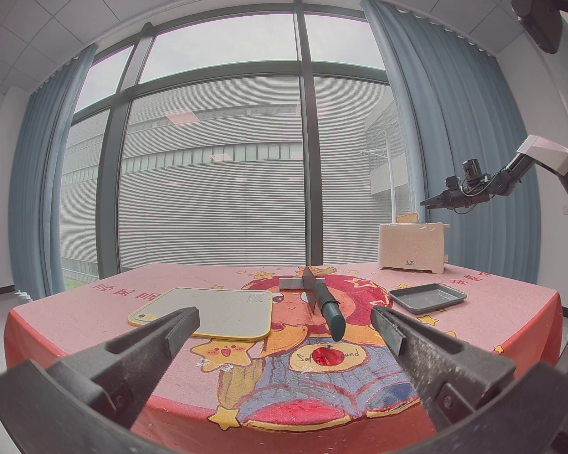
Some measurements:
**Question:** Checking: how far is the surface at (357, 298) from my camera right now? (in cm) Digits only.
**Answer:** 38.1

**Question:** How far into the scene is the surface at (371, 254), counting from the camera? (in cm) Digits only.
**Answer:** 108.3

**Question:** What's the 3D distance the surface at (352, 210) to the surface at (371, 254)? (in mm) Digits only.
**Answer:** 305

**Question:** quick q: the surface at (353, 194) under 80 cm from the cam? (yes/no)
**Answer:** No.

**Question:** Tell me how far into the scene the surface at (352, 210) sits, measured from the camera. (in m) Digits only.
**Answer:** 1.076

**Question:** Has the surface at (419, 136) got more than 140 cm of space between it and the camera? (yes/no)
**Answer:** No.

